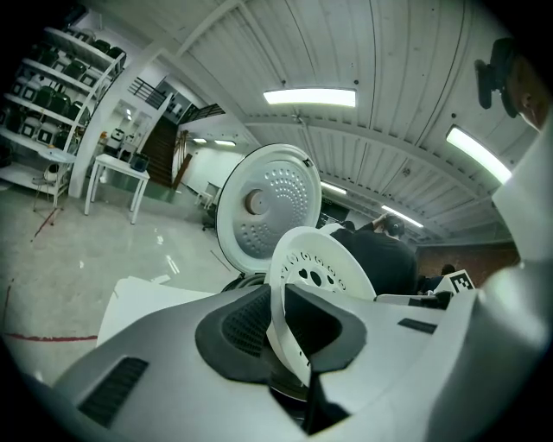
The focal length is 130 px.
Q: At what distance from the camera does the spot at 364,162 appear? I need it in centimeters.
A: 227.7
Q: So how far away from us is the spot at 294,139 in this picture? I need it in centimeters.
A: 277.6
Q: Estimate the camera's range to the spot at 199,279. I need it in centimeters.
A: 133.5
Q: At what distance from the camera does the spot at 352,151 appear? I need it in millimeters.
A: 2182
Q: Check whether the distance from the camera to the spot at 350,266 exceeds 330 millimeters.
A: No
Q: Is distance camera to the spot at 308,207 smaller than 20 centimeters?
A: No
